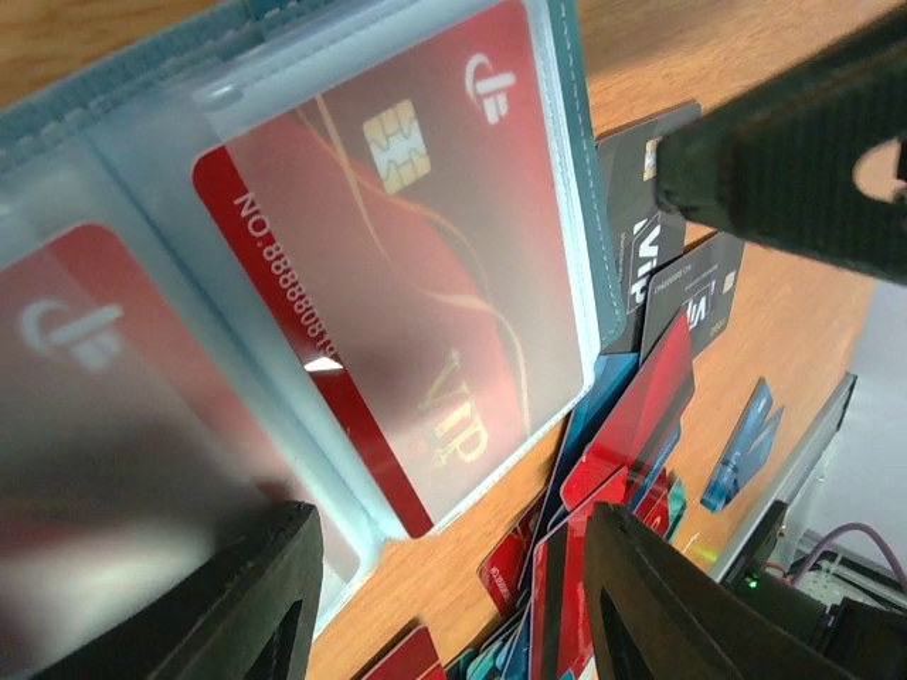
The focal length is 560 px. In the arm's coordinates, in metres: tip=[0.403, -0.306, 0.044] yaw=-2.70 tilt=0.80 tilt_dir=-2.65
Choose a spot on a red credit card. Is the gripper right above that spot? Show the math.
Red credit card: pixel (391, 183)
Where the gripper would land: (401, 495)
Gap right in the picture ≈ -0.002 m
Gap up in the picture ≈ 0.057 m
Picture right, in the arm's axes = (cos(yaw), sin(yaw)) = (cos(-2.70), sin(-2.70)) = (-0.904, -0.427)
Picture up, in the arm's axes = (-sin(yaw), cos(yaw)) = (0.427, -0.904)
Move = gap right × picture right + gap up × picture up = -0.002 × (-0.904, -0.427) + 0.057 × (0.427, -0.904) = (0.026, -0.051) m
New position = tip + move = (0.403, -0.306) + (0.026, -0.051) = (0.429, -0.357) m
Distance to move = √(0.026² + (-0.051)²) = 0.057 m
Lined up (within 0.02 m)? 0.057 ≥ 0.02, so no
